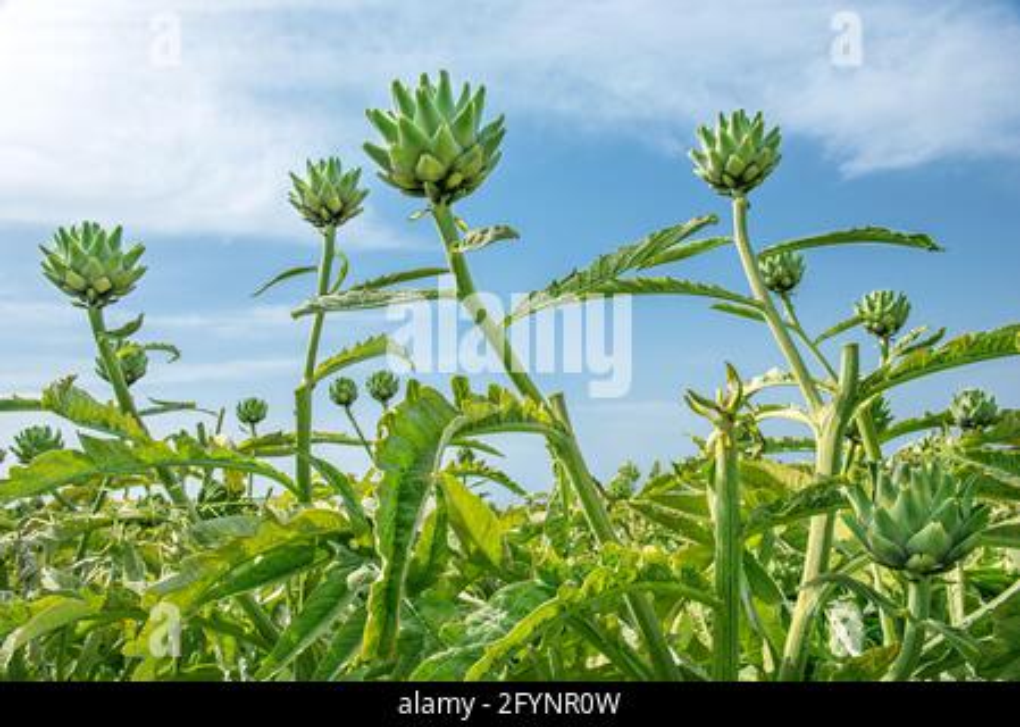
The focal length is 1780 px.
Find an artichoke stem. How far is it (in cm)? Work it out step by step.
Position in the image: (559, 446)
Edge pixels: (432, 205), (678, 678)
Span in pixels = √((678 - 432)² + (678 - 205)²) = 533 px
Physical span ≈ 39.5 cm
Distance from the camera = focal length × physical span / span in pixels = 1780 × 39.5 / 533 = 131.9 cm
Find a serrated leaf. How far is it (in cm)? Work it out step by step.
Position in the image: (403, 503)
Edge pixels: (373, 657), (423, 387)
Span in pixels = √((423 - 373)² + (657 - 387)²) = 275 px
Physical span ≈ 18.9 cm
Distance from the camera = focal length × physical span / span in pixels = 1780 × 18.9 / 275 = 122.3 cm
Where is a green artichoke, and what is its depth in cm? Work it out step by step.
Position in the image: (918, 519)
Edge pixels: (846, 519), (987, 519)
Span in pixels = 987 - 846 = 141 px
Physical span ≈ 10.2 cm
Distance from the camera = focal length × physical span / span in pixels = 1780 × 10.2 / 141 = 128.8 cm
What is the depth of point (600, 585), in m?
1.232
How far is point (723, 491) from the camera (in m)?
1.323
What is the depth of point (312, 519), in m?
1.409
